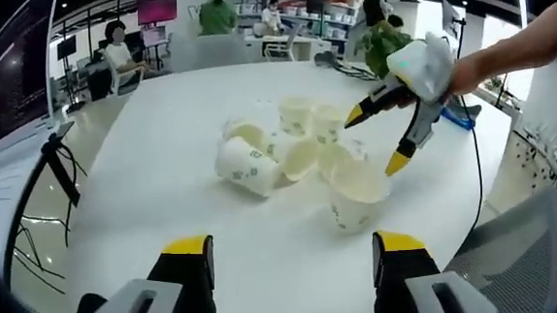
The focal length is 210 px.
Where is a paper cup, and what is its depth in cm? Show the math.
Pixel: (243, 165)
Edges: (218, 151), (276, 180)
Size in the image = sqrt((276 - 218)^2 + (180 - 151)^2) = 65 px
Physical size: about 9.5 cm
Depth = focal length * physical size / size in the image = 210 * 9.5 / 65 = 30.7 cm
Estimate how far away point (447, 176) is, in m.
0.352
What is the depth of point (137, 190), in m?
0.277
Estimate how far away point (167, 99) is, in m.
0.619
